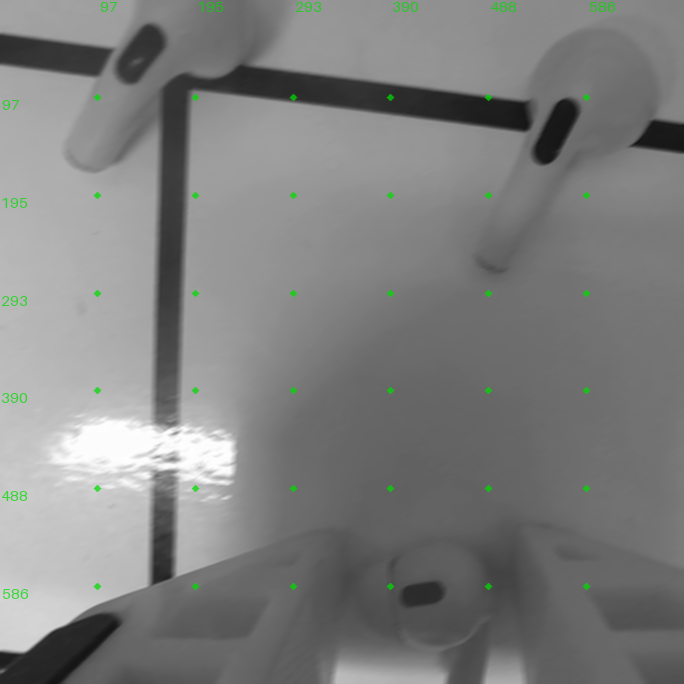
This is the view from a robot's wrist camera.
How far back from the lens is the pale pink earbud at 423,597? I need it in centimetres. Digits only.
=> 8.1
